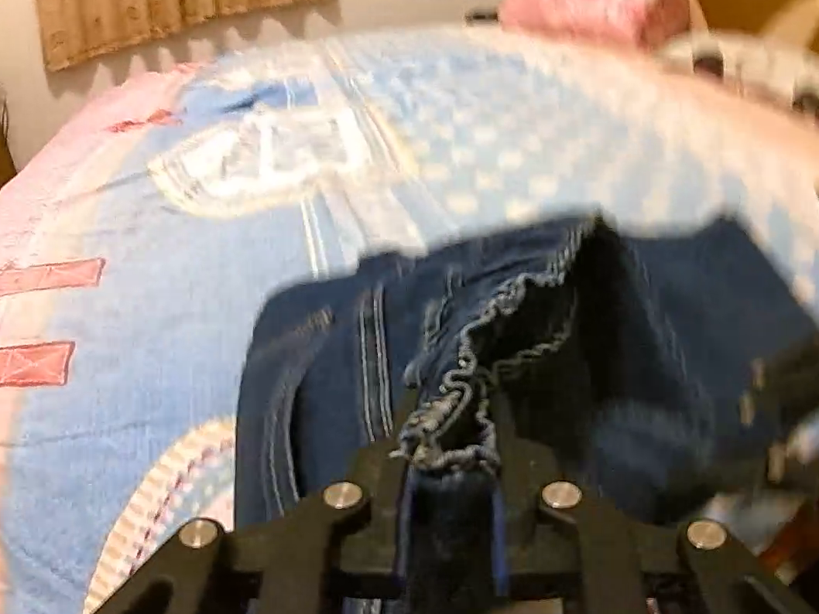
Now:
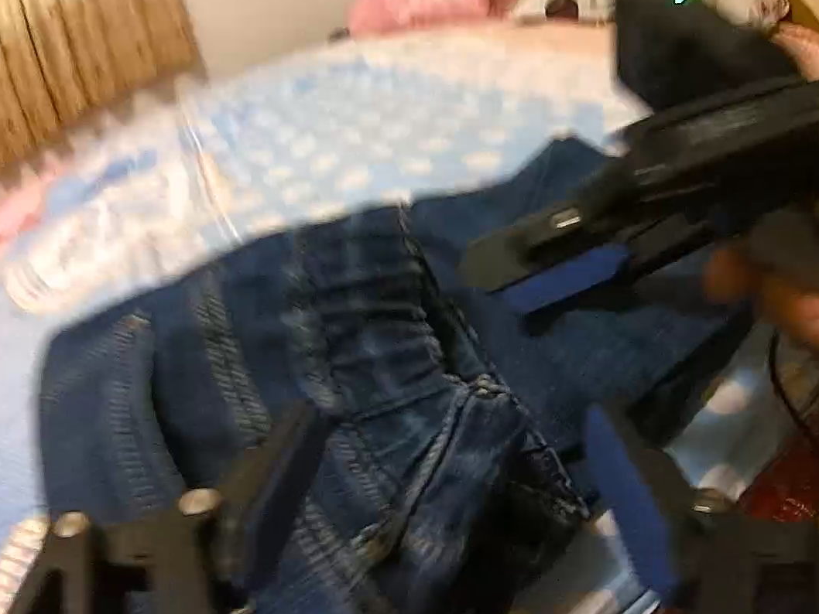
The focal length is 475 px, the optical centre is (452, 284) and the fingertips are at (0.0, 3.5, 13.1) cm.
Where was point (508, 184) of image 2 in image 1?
[688, 241]
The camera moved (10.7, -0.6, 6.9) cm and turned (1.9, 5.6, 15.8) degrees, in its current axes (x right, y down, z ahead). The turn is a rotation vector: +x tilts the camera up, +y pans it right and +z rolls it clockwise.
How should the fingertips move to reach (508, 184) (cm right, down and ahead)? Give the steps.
Match in image 1: (688, 241)
Lens distortion: too large to triangulate
Estimated depth ≈ 32.4 cm
Right of the camera ≈ 3.9 cm
Down from the camera ≈ -7.0 cm
Offset = (right, down, depth) − fingertips = (3.9, -7.0, 32.4) − (0.0, 3.5, 13.1) = (3.9, -10.5, 19.3) cm
Between the fingers? no
